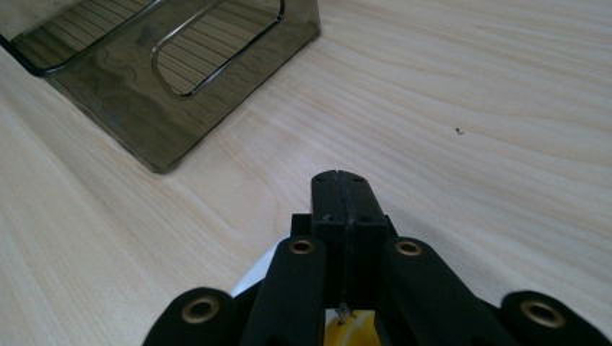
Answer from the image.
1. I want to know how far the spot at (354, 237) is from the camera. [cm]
7.4 centimetres.
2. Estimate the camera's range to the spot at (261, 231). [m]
0.153 metres.
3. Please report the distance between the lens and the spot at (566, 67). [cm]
17.1 centimetres.
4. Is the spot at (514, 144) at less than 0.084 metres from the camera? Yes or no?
No.
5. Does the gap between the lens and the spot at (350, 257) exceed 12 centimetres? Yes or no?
No.
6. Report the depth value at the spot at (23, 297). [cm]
15.6 centimetres.
